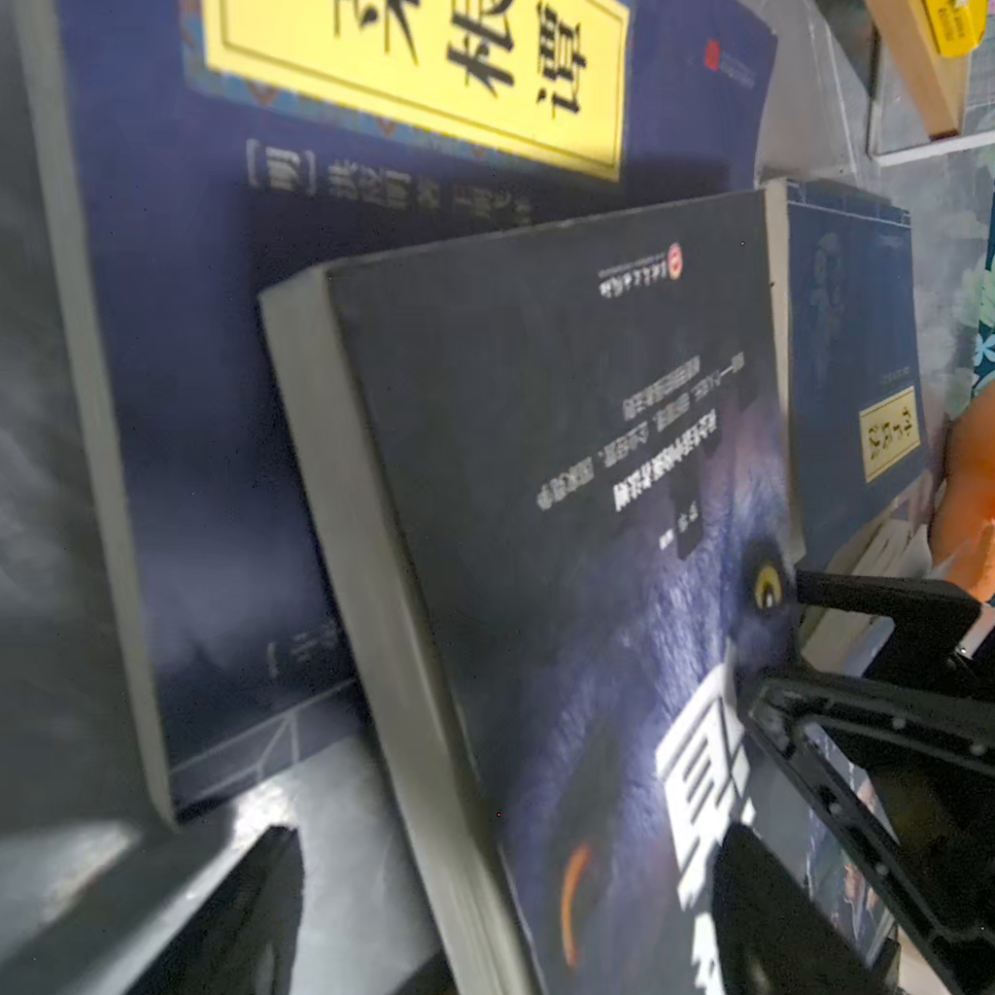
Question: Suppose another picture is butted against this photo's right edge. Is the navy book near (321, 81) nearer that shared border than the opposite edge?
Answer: no

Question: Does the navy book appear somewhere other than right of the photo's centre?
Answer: yes

